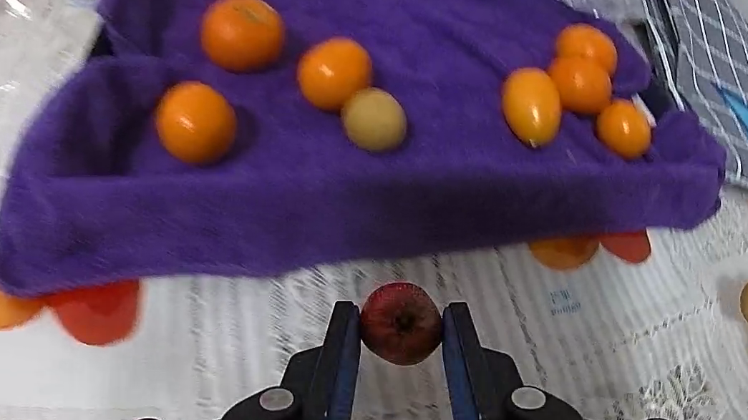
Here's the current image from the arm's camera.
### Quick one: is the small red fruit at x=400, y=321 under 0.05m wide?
Yes

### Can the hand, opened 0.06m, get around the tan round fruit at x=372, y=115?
Yes

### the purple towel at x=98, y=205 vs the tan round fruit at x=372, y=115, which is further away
tan round fruit

